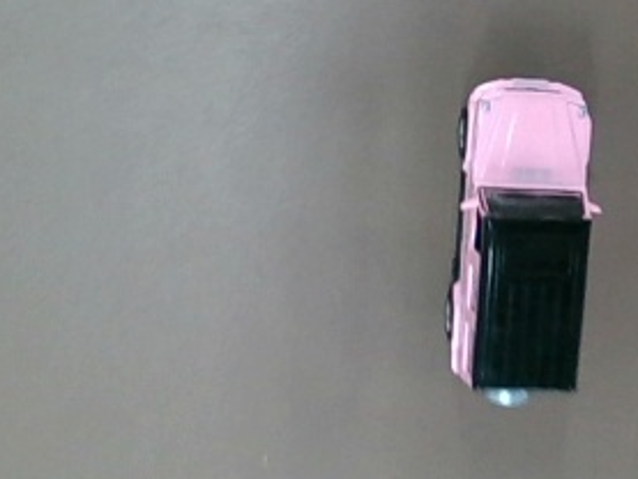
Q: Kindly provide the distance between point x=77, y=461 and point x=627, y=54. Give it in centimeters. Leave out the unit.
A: 29.5
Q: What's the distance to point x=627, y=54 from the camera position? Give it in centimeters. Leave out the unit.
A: 36.4
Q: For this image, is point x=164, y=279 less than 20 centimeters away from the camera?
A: Nope.
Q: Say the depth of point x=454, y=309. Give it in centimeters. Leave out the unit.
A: 36.9
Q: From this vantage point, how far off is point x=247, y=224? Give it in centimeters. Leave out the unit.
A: 38.5
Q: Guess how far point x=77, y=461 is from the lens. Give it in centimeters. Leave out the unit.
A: 40.9
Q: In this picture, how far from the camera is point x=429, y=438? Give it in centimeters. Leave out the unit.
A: 40.4
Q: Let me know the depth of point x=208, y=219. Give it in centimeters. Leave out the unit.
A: 38.5
